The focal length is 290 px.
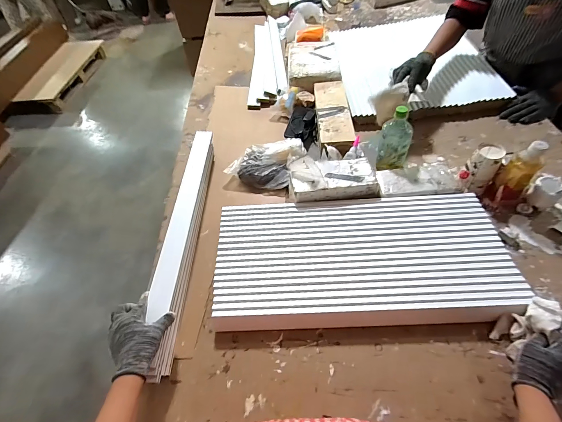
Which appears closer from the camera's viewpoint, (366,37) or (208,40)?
(366,37)

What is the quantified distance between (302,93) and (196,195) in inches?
24.18

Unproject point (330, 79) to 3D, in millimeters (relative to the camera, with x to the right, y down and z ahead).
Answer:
(193, -512, 1113)

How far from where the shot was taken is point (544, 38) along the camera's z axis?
2.958 feet

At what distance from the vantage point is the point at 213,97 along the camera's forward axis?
3.904 feet

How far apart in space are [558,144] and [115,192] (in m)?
2.366

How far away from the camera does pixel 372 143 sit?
979 millimetres

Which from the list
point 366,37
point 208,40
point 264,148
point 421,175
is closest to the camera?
point 421,175

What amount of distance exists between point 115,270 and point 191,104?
4.668 ft

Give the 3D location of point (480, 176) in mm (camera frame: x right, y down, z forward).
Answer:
(528, -94, 760)

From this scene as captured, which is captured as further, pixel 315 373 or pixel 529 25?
pixel 529 25

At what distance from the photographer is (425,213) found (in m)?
0.767

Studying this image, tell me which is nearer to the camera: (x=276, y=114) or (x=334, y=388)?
(x=334, y=388)

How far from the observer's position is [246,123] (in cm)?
109.0

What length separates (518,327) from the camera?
569 mm

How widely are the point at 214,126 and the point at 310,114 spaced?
1.184ft

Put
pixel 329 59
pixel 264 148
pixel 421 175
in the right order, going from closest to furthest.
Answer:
1. pixel 421 175
2. pixel 264 148
3. pixel 329 59

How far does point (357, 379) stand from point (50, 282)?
205.8 centimetres

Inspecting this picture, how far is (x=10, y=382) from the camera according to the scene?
4.740 ft

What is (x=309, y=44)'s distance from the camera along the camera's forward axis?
1.235 meters

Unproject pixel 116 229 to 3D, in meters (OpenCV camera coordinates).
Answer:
(-1.171, 0.131, 2.023)

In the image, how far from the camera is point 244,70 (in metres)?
1.325

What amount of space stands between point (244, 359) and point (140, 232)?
69.82 inches
